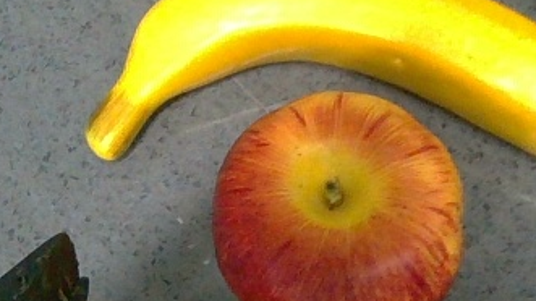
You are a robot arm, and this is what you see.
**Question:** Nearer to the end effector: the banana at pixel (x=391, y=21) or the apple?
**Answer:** It would be the apple.

